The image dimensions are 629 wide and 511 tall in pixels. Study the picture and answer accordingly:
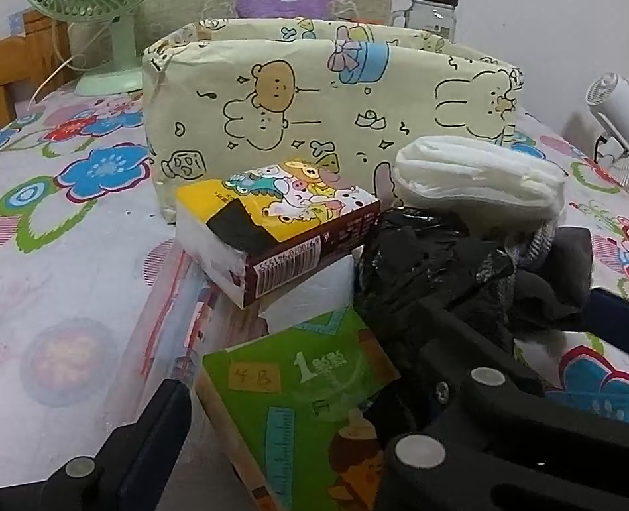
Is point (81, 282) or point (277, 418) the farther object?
point (81, 282)

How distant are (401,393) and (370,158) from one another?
0.133 metres

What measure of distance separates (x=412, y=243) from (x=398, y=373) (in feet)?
0.175

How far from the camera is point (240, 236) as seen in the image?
0.139m

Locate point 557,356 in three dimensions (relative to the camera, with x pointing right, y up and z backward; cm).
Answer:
(11.1, -4.4, -15.8)

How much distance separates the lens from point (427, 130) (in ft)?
0.649

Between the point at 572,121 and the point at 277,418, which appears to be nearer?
the point at 277,418

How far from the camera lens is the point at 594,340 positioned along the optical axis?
0.165m

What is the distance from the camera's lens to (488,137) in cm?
20.5

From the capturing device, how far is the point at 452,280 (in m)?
0.127

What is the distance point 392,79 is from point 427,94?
20mm

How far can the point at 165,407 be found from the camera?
0.086 meters

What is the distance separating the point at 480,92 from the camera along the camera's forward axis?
18.7 centimetres

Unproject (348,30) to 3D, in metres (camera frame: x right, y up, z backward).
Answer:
(0.028, 0.182, -0.292)

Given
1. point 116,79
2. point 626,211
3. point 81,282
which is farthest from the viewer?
point 116,79

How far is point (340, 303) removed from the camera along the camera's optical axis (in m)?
0.157

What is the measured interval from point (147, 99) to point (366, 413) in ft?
0.539

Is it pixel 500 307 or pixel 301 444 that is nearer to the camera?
pixel 301 444

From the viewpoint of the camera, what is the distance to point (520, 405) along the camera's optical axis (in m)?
0.061

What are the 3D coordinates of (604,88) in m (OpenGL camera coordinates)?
(0.552, 0.328, -0.586)

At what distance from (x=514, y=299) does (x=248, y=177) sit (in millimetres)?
118

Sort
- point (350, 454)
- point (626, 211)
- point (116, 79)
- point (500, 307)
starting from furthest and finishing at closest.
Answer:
1. point (116, 79)
2. point (626, 211)
3. point (500, 307)
4. point (350, 454)

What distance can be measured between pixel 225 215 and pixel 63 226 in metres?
0.140
